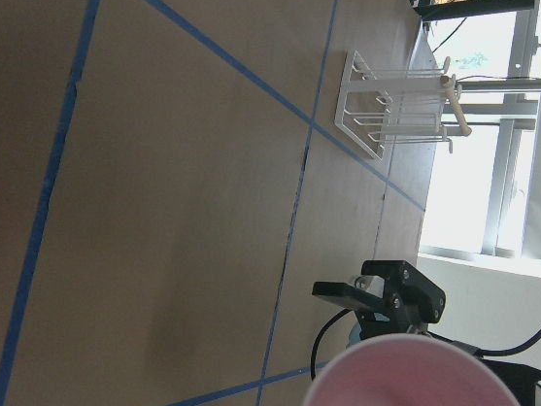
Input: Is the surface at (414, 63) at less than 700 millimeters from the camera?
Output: No.
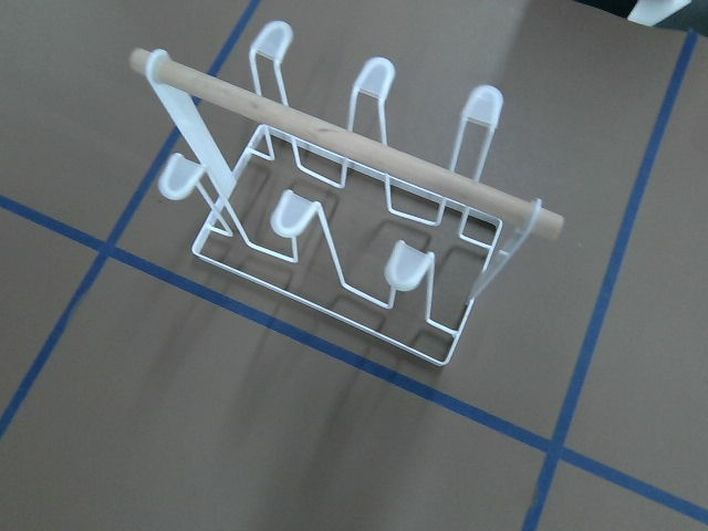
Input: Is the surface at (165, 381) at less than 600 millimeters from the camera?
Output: Yes.
